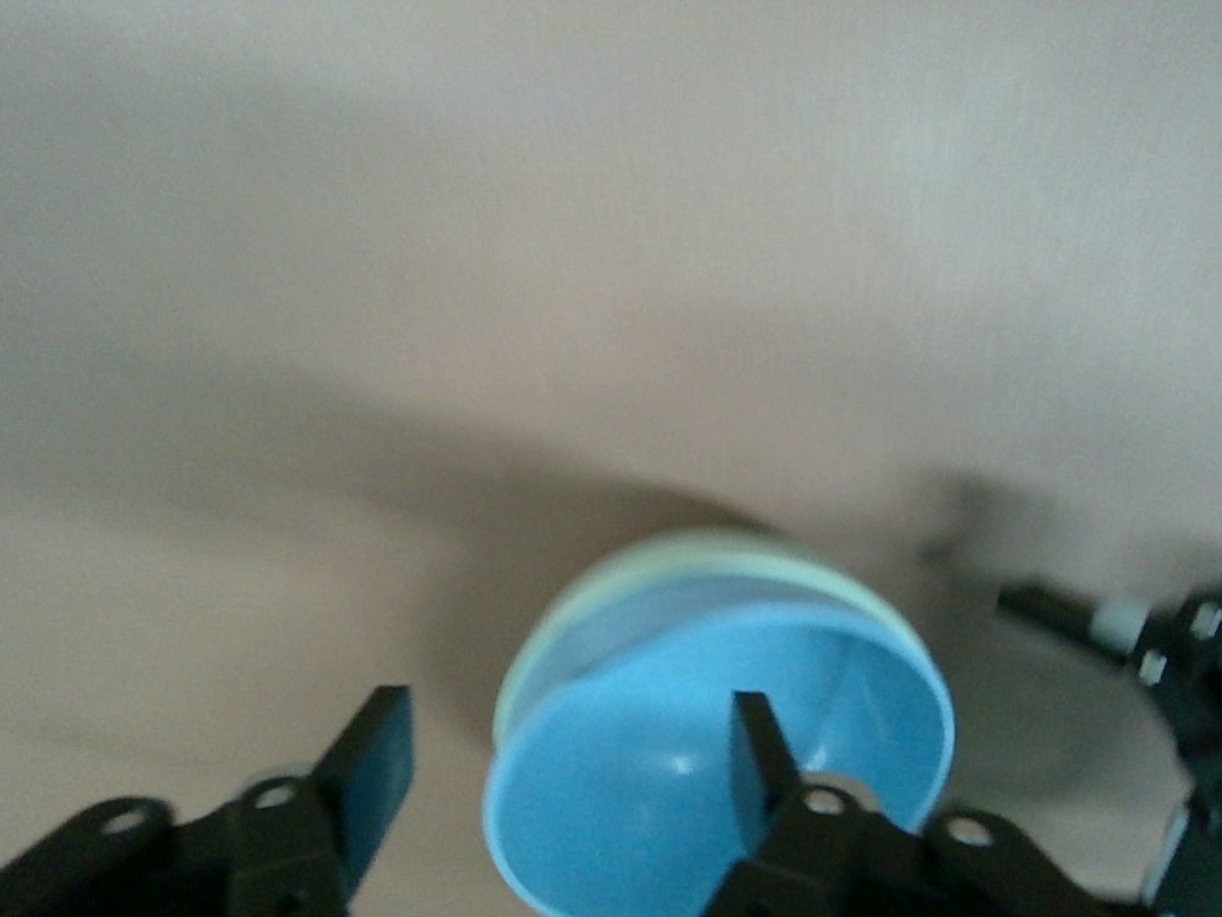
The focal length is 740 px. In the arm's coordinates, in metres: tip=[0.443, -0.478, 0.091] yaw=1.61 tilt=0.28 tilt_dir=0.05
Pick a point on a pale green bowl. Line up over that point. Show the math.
Pale green bowl: at (659, 558)
Spot straight below the gripper: (577, 645)
Offset right in the image ~ 0.024 m
Offset up in the image ~ 0.009 m
Image right, in the arm's axes = (cos(yaw), sin(yaw)) = (cos(1.61), sin(1.61)) = (-0.039, 0.999)
Image up, in the arm's axes = (-sin(yaw), cos(yaw)) = (-0.999, -0.039)
Move = offset right * image right + offset up * image up = 0.024 * (-0.039, 0.999) + 0.009 * (-0.999, -0.039) = (-0.010, 0.024) m
Goal = tip + move = (0.443, -0.478) + (-0.010, 0.024) = (0.433, -0.454) m
Distance to move = sqrt((-0.010)**2 + 0.024**2) = 0.026 m
Lined up already (within 0.02 m)? 0.026 >= 0.02, so no
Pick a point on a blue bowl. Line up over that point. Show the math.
Blue bowl: at (640, 812)
Spot straight below the gripper: (577, 645)
Offset right in the image ~ 0.017 m
Offset up in the image ~ -0.086 m
Image right, in the arm's axes = (cos(yaw), sin(yaw)) = (cos(1.61), sin(1.61)) = (-0.039, 0.999)
Image up, in the arm's axes = (-sin(yaw), cos(yaw)) = (-0.999, -0.039)
Move = offset right * image right + offset up * image up = 0.017 * (-0.039, 0.999) + (-0.086) * (-0.999, -0.039) = (0.085, 0.020) m
Goal = tip + move = (0.443, -0.478) + (0.085, 0.020) = (0.528, -0.458) m
Distance to move = sqrt(0.085**2 + 0.020**2) = 0.087 m
Lined up already (within 0.02 m)? 0.087 >= 0.02, so no
